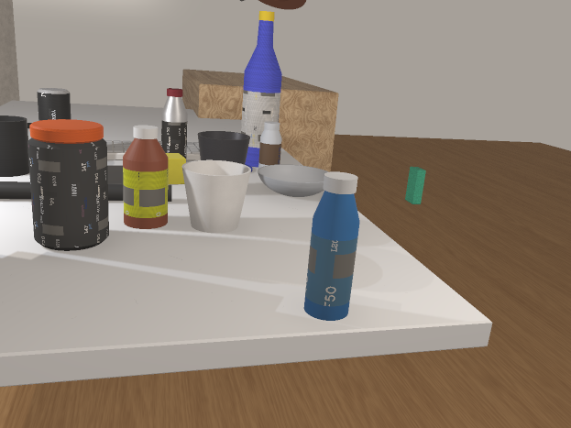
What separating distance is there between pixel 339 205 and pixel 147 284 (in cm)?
21.5

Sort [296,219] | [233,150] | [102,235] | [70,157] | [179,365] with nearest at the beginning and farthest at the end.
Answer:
[179,365] < [70,157] < [102,235] < [296,219] < [233,150]

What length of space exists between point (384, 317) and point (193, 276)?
0.203m

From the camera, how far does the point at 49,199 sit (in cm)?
57.3

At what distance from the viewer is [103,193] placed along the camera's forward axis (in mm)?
604

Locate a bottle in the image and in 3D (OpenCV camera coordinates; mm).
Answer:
(145, 181), at (-176, -42, 664)

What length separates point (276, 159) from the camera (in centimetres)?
103.4

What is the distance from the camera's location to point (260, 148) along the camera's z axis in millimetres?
1035

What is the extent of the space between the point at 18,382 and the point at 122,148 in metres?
0.719

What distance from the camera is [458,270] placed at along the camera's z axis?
2252 millimetres

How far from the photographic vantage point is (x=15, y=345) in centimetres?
41.4

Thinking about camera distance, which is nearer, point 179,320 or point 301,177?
point 179,320

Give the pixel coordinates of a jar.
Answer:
[69, 183]

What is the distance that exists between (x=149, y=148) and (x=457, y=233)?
7.703ft

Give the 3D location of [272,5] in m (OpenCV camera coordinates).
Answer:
(-0.010, -0.160, 0.403)

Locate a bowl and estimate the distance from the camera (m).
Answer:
(295, 176), 0.958 m

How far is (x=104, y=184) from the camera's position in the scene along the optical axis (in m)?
0.606

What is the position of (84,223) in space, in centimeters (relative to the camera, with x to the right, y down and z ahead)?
(-22.4, 1.0, 59.1)

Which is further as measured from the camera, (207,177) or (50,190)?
(207,177)

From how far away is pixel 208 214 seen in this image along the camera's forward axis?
26.63 inches
